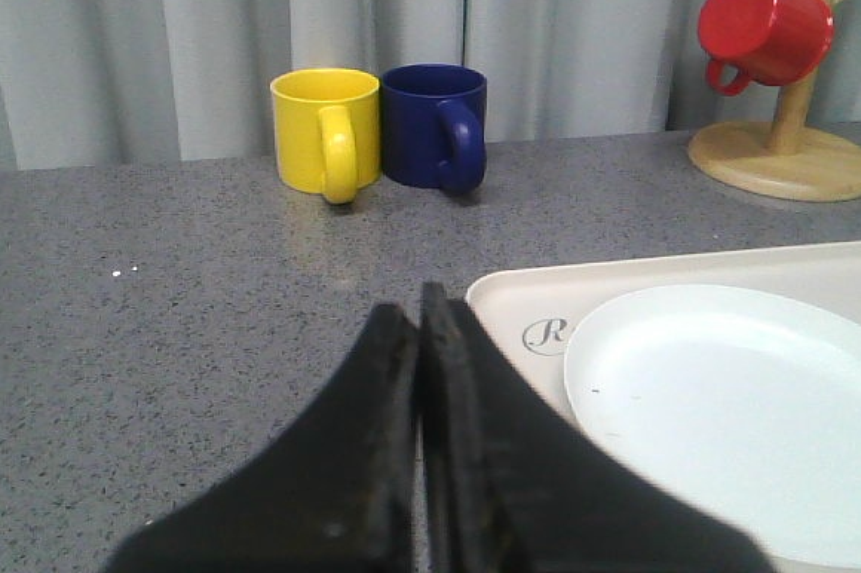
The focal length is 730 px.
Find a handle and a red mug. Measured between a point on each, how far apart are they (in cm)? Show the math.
Handle: at (334, 119), depth: about 54.6 cm
Red mug: at (769, 30), depth: about 51.4 cm
Gap in the image plane: about 31.4 cm
Depth gap = 54.6 - 51.4 = 3.2 cm
Straight-line distance = sqrt(gap in the image plane^2 + depth gap^2) = sqrt(31.4^2 + 3.2^2) = 31.6 cm
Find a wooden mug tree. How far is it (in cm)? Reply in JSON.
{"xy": [783, 158], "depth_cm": 62.4}
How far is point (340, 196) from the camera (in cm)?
55.0
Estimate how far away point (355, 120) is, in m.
0.56
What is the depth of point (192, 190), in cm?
59.7
